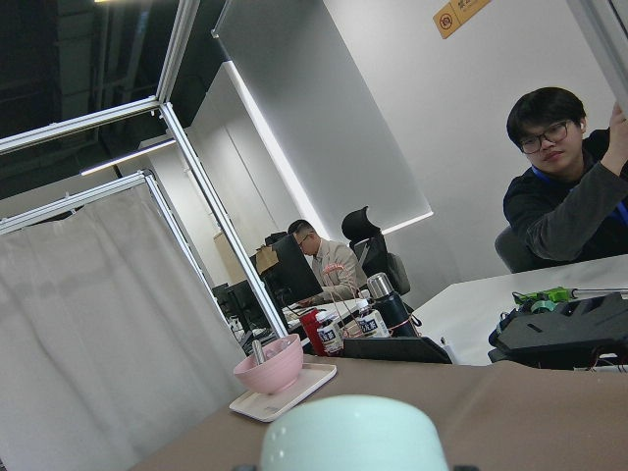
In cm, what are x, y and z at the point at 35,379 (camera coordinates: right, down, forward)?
(-100.5, 52.3, 162.7)

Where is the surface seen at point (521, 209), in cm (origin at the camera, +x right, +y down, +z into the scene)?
(62.9, -7.5, 138.4)

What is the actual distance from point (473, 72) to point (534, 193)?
1.586 m

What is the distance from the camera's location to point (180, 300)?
1.908 m

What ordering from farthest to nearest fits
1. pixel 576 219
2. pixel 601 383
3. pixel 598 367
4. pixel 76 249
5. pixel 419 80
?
pixel 419 80 > pixel 76 249 > pixel 576 219 > pixel 598 367 > pixel 601 383

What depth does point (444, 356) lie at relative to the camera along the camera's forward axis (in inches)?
33.90

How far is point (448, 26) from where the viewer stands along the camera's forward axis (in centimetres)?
273.5

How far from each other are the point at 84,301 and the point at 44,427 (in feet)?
1.495

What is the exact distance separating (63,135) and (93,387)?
94.6 cm

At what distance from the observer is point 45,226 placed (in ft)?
5.838

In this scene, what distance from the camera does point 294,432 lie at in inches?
5.07

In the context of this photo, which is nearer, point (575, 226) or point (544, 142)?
point (575, 226)

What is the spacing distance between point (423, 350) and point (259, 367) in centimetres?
42.9

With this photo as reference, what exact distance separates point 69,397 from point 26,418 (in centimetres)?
14.1

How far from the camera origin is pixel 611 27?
1.289 feet

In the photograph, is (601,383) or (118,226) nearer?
(601,383)

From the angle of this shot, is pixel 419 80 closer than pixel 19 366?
No

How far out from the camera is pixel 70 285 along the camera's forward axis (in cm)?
175.6

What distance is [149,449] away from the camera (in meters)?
1.716

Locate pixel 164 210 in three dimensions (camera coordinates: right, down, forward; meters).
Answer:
(-0.659, -0.103, 1.982)

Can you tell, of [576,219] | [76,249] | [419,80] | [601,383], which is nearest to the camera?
[601,383]

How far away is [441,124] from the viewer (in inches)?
119.58

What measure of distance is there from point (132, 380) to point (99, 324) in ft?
0.828
